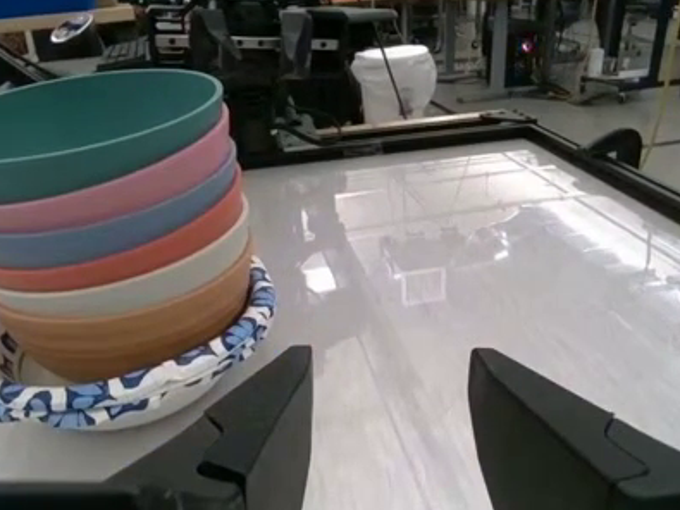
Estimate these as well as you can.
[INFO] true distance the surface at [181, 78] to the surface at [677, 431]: 13 in
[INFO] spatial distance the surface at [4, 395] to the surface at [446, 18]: 173 in
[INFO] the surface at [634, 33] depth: 155 in
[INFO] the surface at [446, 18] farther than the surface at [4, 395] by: 153 in
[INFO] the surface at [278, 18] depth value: 22 in
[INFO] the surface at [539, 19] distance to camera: 152 in
